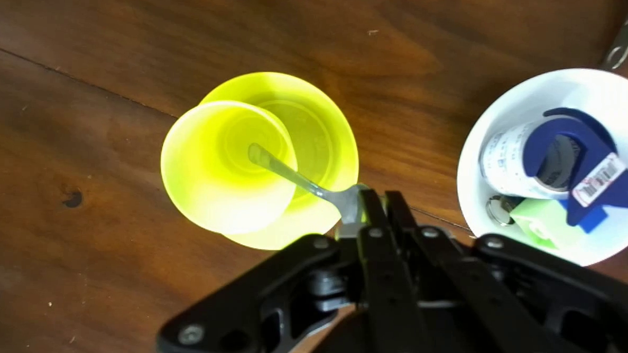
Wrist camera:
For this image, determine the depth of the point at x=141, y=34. 11.4 inches.
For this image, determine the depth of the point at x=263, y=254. 12.8 inches.
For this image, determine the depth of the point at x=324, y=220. 10.4 inches.
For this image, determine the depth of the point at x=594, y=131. 9.3 inches.
